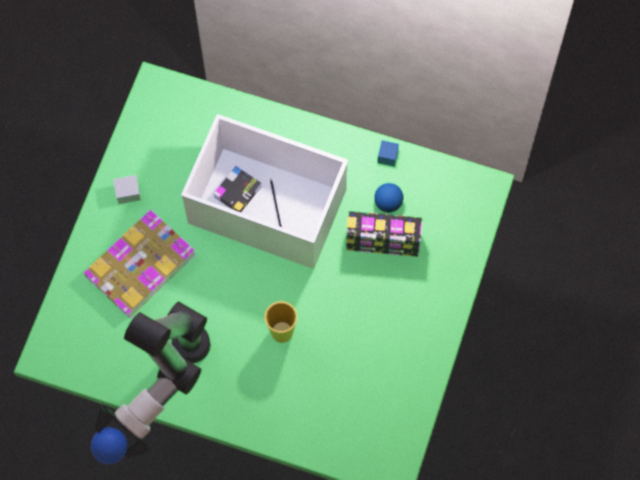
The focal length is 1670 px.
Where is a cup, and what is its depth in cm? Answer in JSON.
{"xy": [281, 321], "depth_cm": 361.3}
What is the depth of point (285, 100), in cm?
456.8
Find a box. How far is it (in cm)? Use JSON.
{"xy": [383, 233], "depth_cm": 359.1}
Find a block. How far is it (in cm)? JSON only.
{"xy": [127, 189], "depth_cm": 369.0}
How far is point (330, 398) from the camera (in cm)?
356.2
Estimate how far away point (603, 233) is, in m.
4.493
